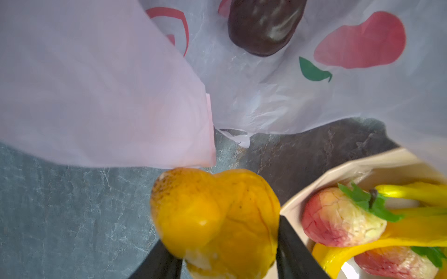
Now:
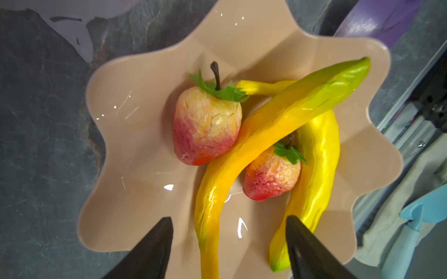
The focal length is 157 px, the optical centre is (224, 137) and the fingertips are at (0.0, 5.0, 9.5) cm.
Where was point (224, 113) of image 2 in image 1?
[376, 226]
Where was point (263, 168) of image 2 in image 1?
[394, 259]
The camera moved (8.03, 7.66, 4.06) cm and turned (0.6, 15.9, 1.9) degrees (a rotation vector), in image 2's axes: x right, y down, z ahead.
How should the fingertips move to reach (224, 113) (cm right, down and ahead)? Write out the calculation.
Match in image 1: (376, 226)
Lens distortion: small
With the camera's turn undone = (376, 226) rotated by (-0.6, -15.9, -1.9) degrees = (311, 208)
Disparity in y = 208 − 113 = 95 px
Pixels from centre = 208 − 137 = 71 px
Depth = (focal length × move down − pixels from centre × move ahead) / disparity = (157 × 7.66 − 71 × 4.06) / 95 = (1202.62 − 288.26) / 95 = 914.36 / 95 = 9.6 cm
Right of the camera = (x − centre x) × depth / focal length = (224 − 224) × 9.6 / 157 = 0.0 cm
Down from the camera = (y − centre y) × depth / focal length = (113 − 137) × 9.6 / 157 = -1.5 cm
Offset = (right, down, depth) − fingertips = (0.0, -1.5, 9.6) − (0.0, 5.0, 9.5) = (0.0, -6.5, 0.1) cm
If I closed now, would that point be between the fingertips? no
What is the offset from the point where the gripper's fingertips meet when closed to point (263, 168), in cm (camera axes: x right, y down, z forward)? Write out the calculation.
Match in image 1: (394, 259)
Lens distortion: small, but non-square pixels can throw off triangulation
Depth ≈ 14.0 cm
Right of the camera ≈ 3.5 cm
Down from the camera ≈ 2.6 cm
Offset = (right, down, depth) − fingertips = (3.5, 2.6, 14.0) − (0.0, 5.0, 9.5) = (3.5, -2.4, 4.5) cm
If I closed now, would that point be between the fingertips? no
